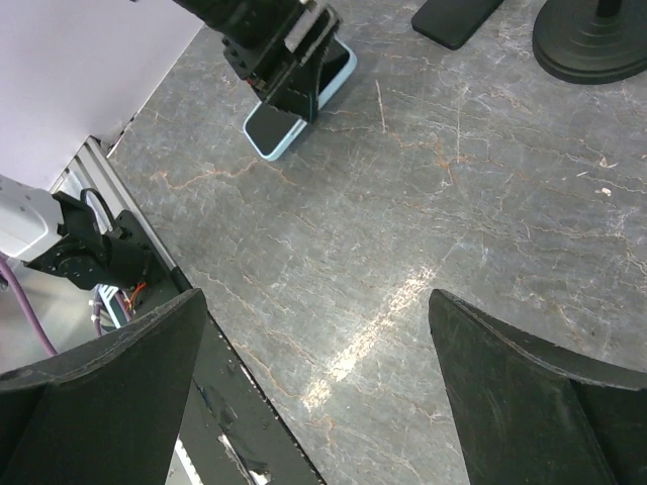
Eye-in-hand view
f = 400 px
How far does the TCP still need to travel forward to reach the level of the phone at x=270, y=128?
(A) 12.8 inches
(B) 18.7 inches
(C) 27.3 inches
A
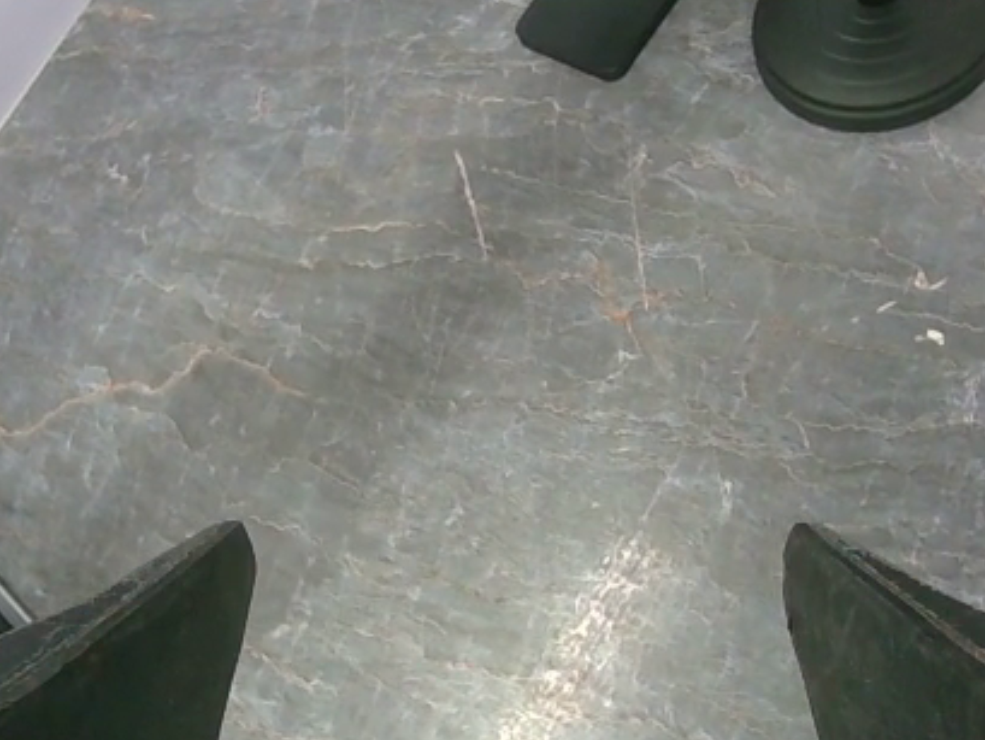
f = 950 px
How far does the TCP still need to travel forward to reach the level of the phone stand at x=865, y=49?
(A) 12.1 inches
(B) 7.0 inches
A
